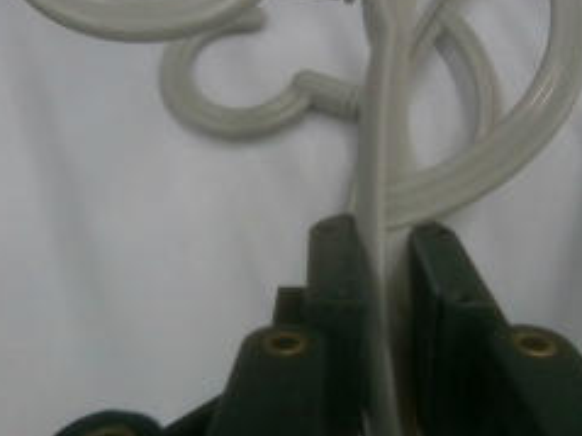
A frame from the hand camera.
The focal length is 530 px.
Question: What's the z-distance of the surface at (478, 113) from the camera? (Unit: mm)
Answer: About 207 mm

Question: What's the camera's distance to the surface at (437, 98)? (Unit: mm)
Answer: About 214 mm

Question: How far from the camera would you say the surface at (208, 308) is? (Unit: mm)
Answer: About 180 mm

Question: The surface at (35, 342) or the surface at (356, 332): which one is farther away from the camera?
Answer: The surface at (35, 342)

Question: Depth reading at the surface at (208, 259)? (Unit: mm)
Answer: About 186 mm

